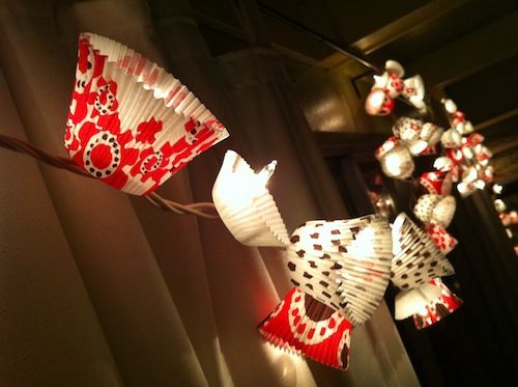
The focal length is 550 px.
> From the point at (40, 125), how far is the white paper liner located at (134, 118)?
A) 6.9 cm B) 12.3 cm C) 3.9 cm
A
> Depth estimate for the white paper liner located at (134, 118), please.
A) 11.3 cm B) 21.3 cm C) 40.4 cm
B
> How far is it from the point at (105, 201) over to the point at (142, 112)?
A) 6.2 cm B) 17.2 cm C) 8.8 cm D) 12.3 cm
A
